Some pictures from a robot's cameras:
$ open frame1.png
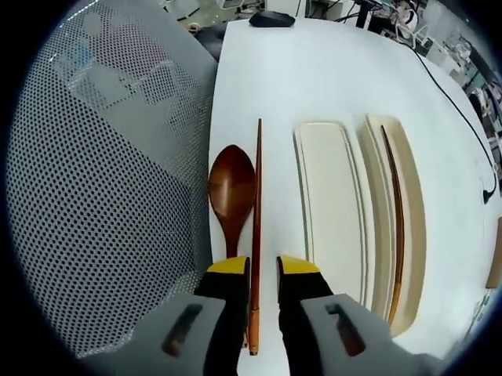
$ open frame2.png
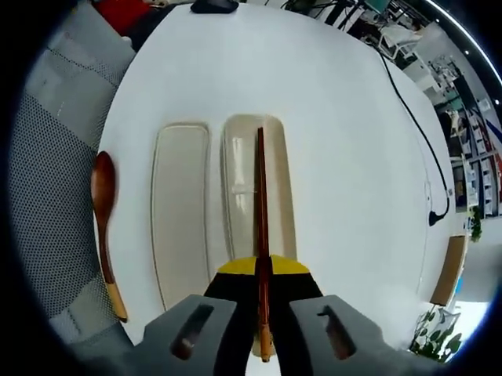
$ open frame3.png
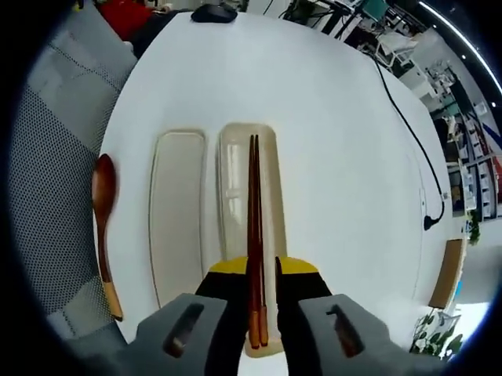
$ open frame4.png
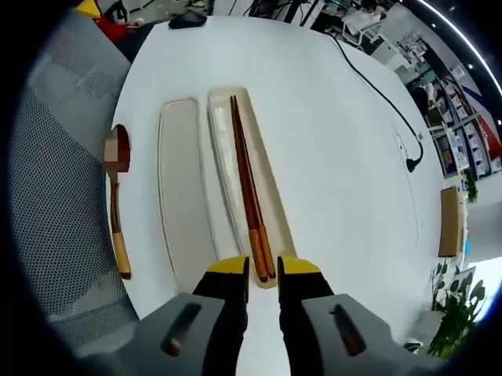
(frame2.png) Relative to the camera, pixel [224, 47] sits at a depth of 17 cm.
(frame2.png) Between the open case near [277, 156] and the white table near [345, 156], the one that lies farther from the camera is the white table.
